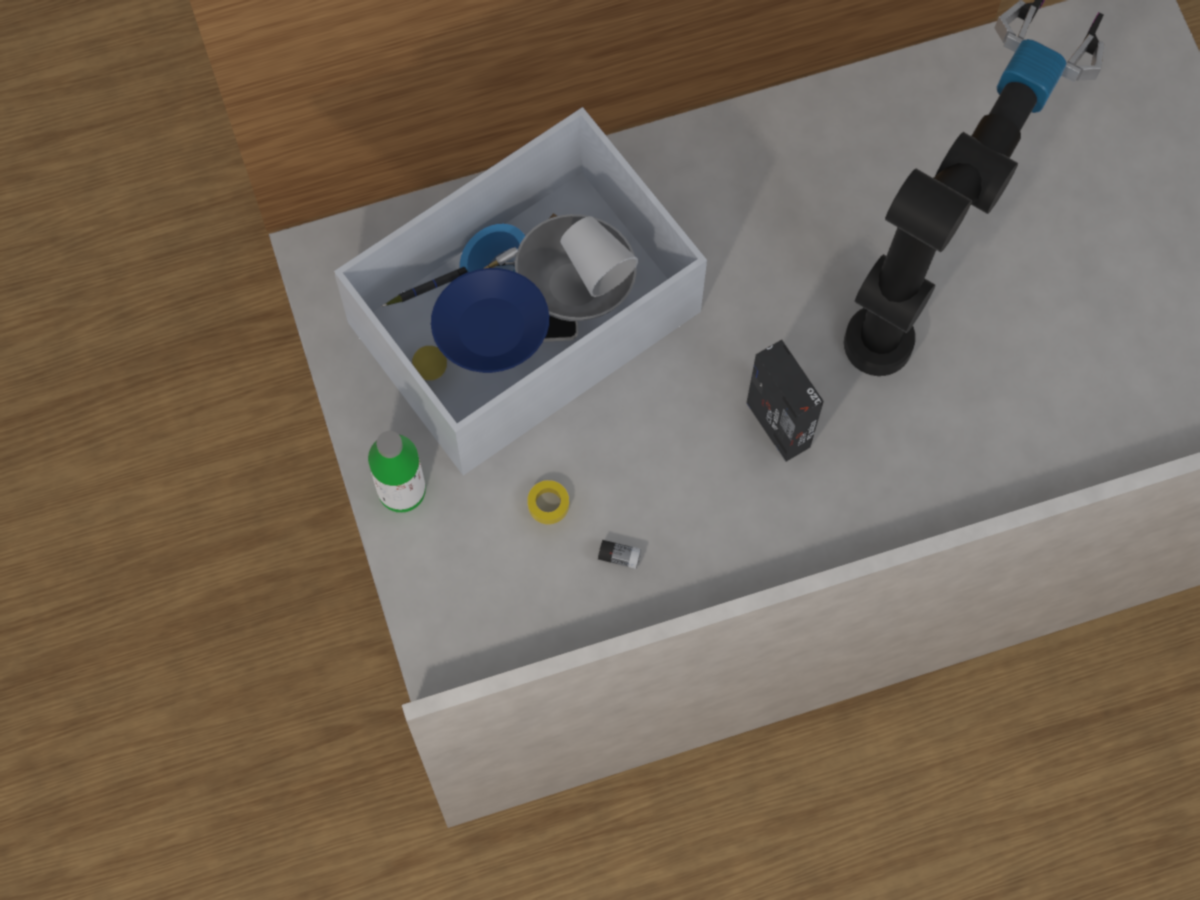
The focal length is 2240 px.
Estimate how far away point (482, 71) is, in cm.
345.8
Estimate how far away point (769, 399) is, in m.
2.78
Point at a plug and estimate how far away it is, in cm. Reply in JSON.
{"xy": [503, 257], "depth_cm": 282.0}
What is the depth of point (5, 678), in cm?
349.0
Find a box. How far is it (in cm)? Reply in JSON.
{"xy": [784, 400], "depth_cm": 271.6}
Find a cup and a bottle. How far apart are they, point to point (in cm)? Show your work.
Cup: pixel (597, 256), depth: about 277.5 cm
Bottle: pixel (397, 472), depth: about 271.1 cm
Offset across the image: about 36.0 cm
Depth offset = 277.5 - 271.1 = 6.4 cm
Straight-line distance = sqrt(offset across the image^2 + depth offset^2) = sqrt(36.0^2 + 6.4^2) = 36.6 cm
